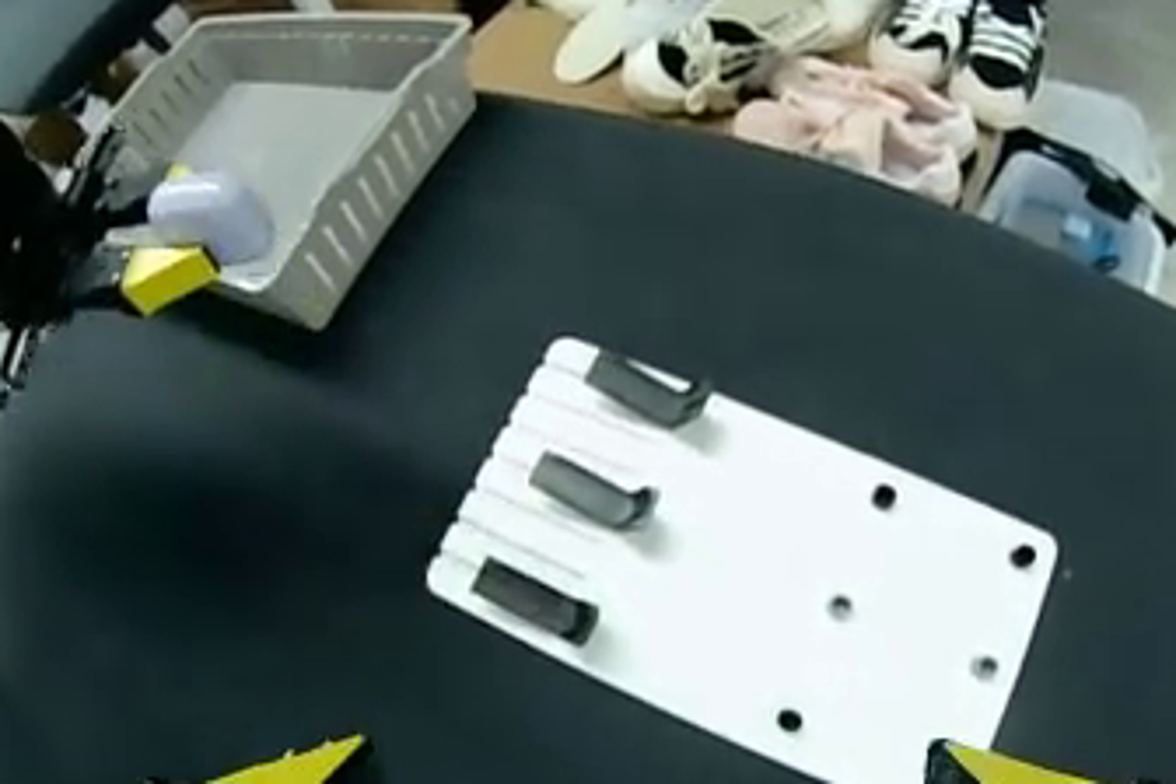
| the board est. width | 16.1 centimeters |
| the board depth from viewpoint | 34.7 centimeters |
